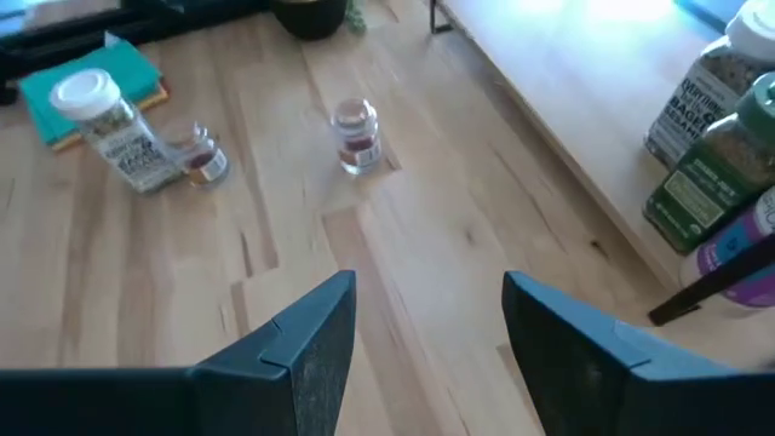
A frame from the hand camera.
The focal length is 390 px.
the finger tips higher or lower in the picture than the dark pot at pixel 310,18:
lower
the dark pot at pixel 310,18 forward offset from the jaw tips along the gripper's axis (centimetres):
41
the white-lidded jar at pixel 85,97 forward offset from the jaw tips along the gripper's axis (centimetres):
21
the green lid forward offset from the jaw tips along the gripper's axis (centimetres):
10
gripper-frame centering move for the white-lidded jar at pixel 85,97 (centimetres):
24 to the left, 4 up
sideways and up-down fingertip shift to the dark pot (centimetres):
11 to the left, 12 up
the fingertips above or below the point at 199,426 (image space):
above
